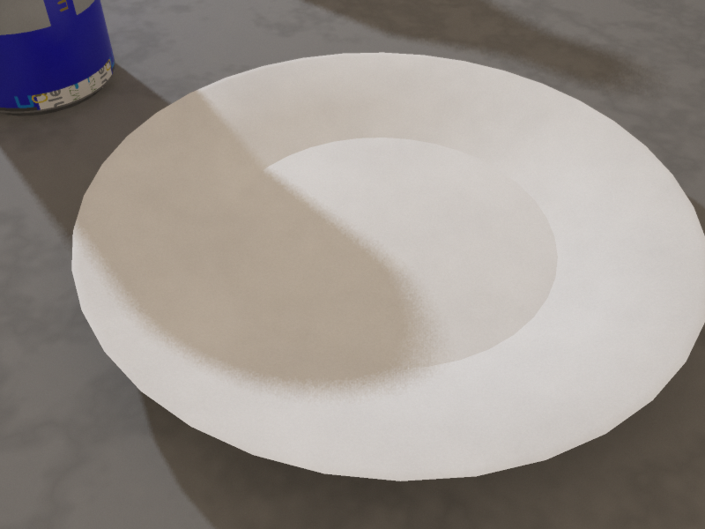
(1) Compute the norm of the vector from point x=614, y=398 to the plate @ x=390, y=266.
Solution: 3.7 inches
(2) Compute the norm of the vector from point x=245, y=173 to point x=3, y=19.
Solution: 4.8 inches
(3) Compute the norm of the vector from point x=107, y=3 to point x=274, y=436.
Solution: 13.1 inches
